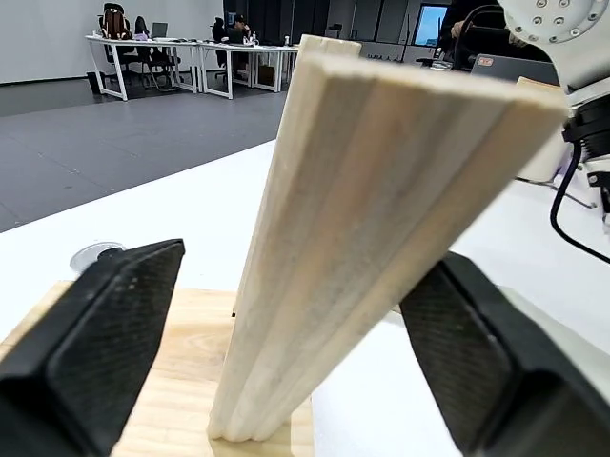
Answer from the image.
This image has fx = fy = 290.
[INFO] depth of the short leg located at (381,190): 5.5 cm
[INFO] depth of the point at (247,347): 10.0 cm
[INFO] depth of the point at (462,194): 5.2 cm
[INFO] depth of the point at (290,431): 18.4 cm
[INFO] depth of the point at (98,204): 44.8 cm
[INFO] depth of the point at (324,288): 6.8 cm
